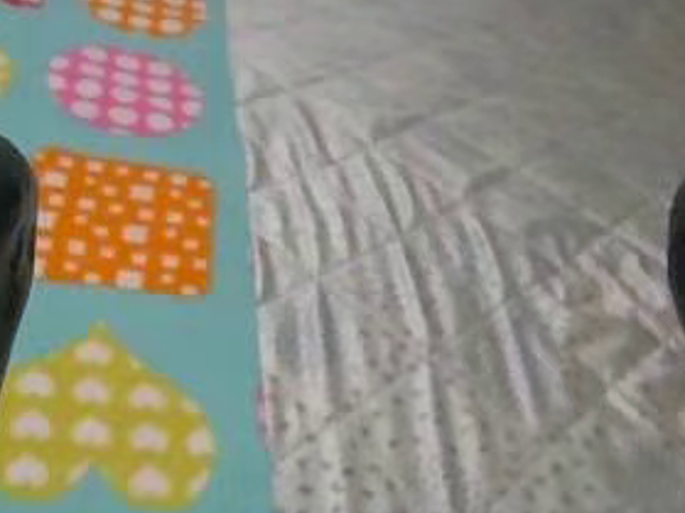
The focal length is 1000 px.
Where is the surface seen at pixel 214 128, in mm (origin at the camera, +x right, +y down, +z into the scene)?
(-99, -100, 772)

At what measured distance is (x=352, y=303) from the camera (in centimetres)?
66.3

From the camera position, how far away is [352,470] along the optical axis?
21.97 inches

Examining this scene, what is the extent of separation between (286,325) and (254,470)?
0.384 feet

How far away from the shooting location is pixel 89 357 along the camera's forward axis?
1.819ft

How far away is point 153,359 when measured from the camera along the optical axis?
0.569 meters

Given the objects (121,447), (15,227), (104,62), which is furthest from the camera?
(104,62)

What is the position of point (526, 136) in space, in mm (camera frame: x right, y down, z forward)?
(169, -112, 926)

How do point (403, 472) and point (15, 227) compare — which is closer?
point (15, 227)

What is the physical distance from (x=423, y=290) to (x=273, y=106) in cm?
22.2

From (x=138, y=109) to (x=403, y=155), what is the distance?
0.727 feet

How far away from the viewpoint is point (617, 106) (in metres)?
1.042

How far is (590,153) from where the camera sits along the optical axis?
0.941 meters

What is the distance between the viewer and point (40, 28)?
0.799 m

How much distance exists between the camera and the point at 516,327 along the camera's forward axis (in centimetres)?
70.2

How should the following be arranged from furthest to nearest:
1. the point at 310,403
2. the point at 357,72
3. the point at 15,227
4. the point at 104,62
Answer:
1. the point at 357,72
2. the point at 104,62
3. the point at 310,403
4. the point at 15,227

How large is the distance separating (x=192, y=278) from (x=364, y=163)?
22.4 cm

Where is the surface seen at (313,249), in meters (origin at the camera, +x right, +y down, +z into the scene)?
(-0.020, -0.006, 0.694)

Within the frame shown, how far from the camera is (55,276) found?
59.6 cm

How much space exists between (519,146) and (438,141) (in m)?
0.089

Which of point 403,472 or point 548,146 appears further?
point 548,146

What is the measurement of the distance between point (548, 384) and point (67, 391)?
30.8 cm

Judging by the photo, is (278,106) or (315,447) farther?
(278,106)
